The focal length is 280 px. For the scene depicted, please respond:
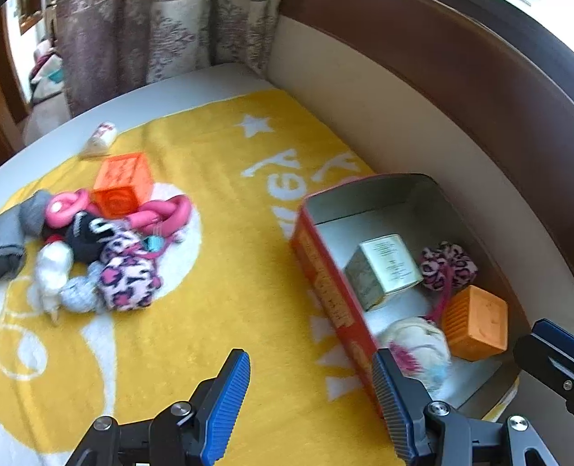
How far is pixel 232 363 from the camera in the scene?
100 mm

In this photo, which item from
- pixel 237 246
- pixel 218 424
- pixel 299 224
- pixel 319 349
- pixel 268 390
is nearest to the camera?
pixel 218 424

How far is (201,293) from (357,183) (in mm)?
181

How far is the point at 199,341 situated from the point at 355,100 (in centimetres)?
35.5

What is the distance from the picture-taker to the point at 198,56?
0.483m

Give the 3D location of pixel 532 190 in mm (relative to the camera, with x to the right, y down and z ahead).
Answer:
(232, -55, 190)

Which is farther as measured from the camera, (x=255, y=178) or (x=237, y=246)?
(x=255, y=178)

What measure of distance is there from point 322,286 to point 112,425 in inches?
7.75

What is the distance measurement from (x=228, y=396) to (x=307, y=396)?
144 mm

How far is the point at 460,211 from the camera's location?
0.929 ft

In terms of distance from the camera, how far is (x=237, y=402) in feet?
0.291

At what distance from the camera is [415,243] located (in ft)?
0.987

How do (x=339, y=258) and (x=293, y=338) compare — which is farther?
(x=339, y=258)

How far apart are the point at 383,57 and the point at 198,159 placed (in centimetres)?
26.0

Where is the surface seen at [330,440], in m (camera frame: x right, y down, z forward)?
(0.033, 0.166, 0.177)

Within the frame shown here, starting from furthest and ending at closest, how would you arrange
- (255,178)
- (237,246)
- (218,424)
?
1. (255,178)
2. (237,246)
3. (218,424)

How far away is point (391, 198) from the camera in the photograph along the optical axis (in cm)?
31.6

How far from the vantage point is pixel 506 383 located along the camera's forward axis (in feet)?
0.554

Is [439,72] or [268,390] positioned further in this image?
[439,72]

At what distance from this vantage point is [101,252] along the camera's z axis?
22.6cm

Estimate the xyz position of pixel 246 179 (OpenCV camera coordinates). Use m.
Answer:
(-0.048, -0.064, 0.327)

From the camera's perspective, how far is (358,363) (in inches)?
8.16

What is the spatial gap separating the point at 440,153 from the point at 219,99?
0.356m
